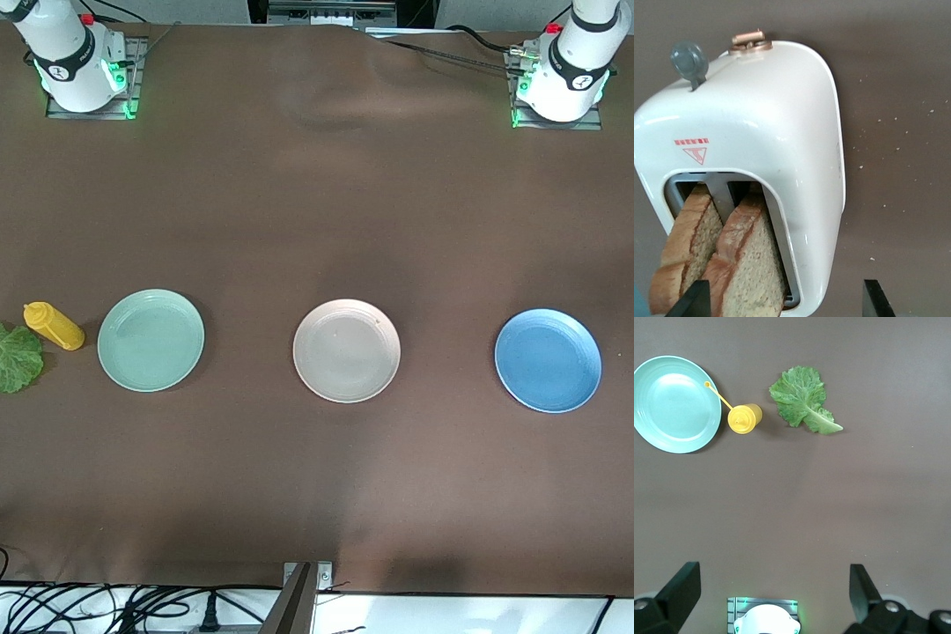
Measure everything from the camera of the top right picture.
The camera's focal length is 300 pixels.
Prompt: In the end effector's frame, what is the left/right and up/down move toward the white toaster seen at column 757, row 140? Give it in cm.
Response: Left 1.8 centimetres and up 8.1 centimetres.

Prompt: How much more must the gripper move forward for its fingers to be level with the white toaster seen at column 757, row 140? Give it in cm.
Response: 2.1 centimetres.

